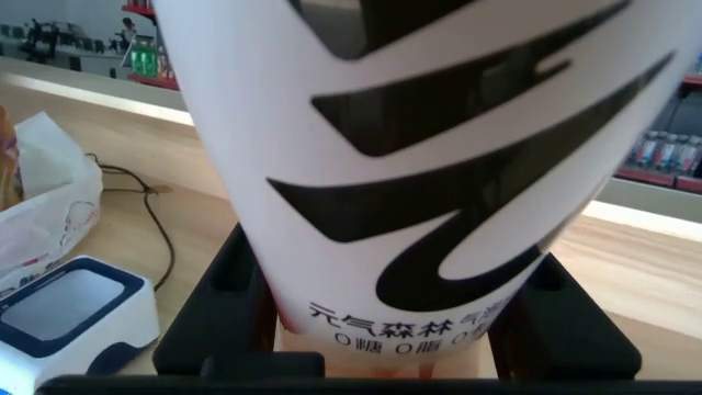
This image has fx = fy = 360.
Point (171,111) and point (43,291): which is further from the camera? point (171,111)
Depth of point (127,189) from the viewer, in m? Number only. 0.639
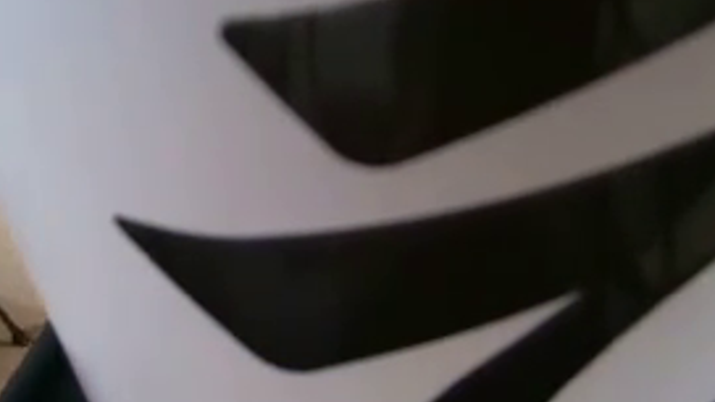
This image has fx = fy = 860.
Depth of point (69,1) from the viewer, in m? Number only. 0.042
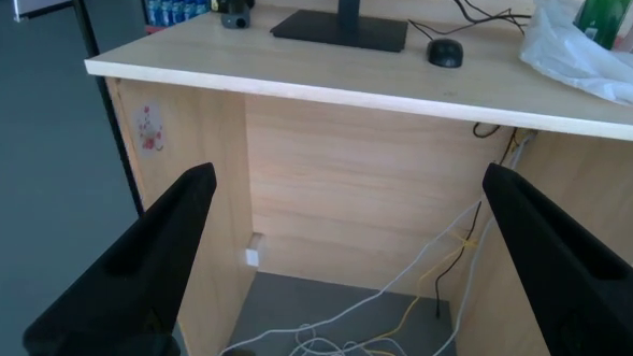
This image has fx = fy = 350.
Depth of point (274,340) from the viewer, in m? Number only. 1.112
